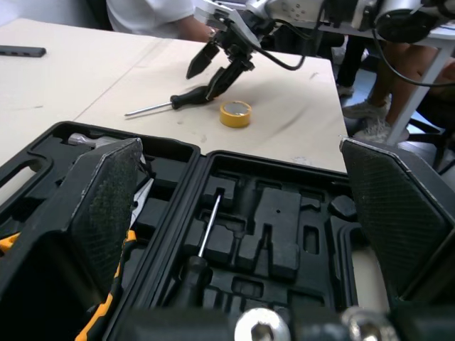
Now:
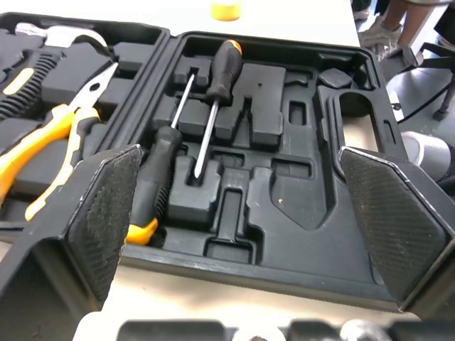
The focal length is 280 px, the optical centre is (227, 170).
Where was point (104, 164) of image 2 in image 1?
on the gripper
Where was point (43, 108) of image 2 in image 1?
hidden
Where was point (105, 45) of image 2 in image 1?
[144, 161]
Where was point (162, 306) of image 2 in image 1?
out of view
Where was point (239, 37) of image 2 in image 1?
[260, 159]
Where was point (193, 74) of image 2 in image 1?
[219, 196]
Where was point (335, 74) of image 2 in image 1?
[345, 202]
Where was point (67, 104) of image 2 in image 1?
hidden
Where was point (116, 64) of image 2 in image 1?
[152, 180]
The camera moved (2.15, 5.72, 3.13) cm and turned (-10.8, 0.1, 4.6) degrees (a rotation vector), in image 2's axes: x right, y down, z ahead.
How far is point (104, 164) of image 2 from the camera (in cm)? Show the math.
In image 1: it moves with the camera, so can't triangulate
Estimated depth ≈ 7.3 cm
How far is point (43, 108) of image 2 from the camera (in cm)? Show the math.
In image 1: hidden, so can't triangulate
Estimated depth ≈ 22.3 cm
